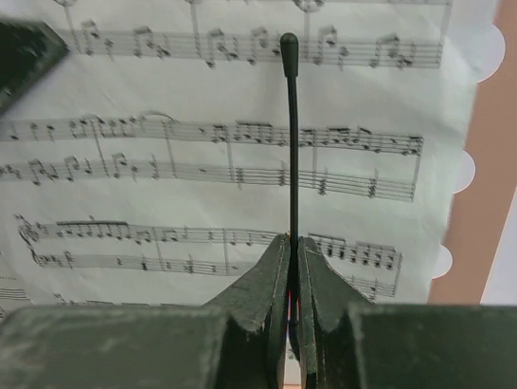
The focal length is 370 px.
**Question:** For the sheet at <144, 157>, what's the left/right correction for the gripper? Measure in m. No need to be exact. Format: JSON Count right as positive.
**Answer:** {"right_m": -0.07}

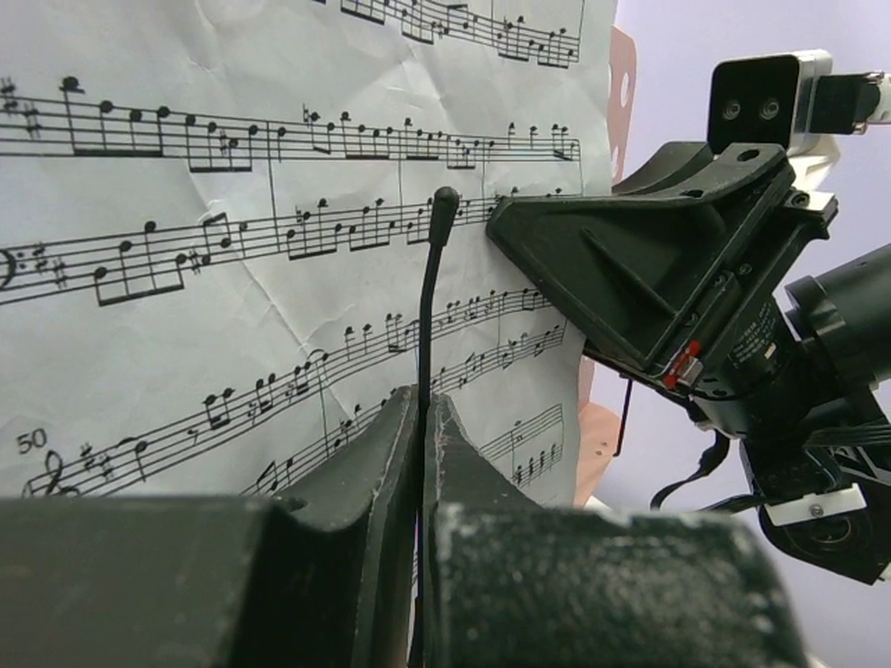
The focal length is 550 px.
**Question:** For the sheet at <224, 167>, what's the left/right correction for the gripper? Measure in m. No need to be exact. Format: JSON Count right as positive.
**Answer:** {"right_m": -0.05}

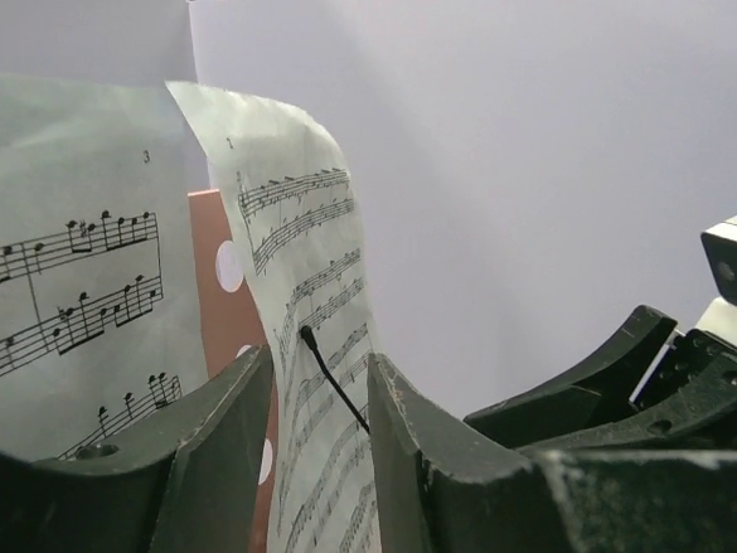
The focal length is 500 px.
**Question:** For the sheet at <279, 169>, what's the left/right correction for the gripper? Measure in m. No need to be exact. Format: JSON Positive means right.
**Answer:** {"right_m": -0.02}

